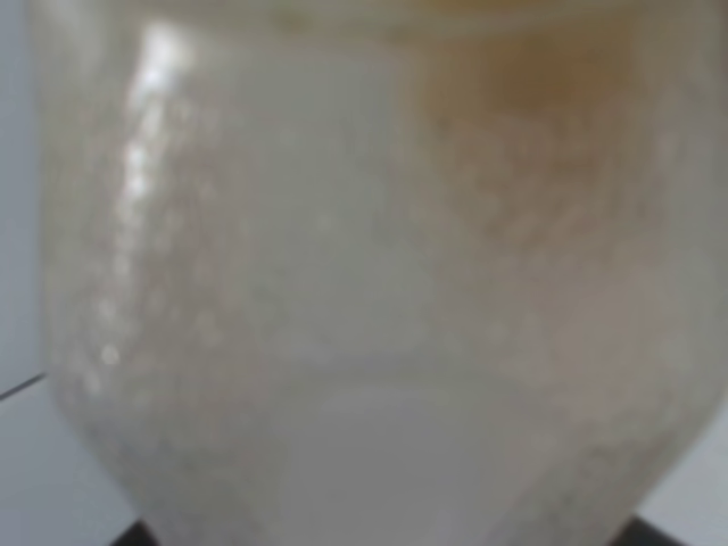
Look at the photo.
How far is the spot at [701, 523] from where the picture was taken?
35 cm
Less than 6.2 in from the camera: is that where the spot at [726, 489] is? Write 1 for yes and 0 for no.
0
